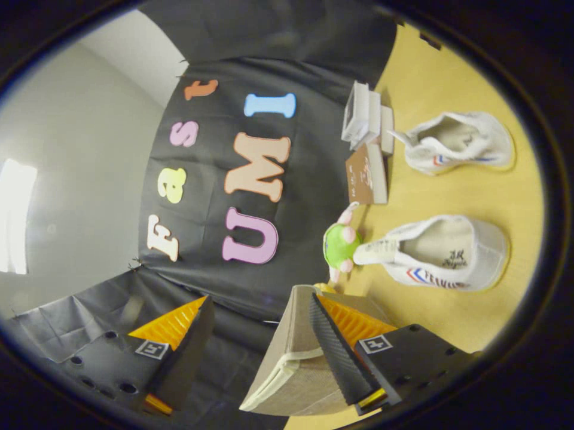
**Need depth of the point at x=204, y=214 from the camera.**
103.7 cm

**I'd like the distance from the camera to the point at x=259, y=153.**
96.2 cm

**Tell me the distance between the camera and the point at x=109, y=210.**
101.7 cm

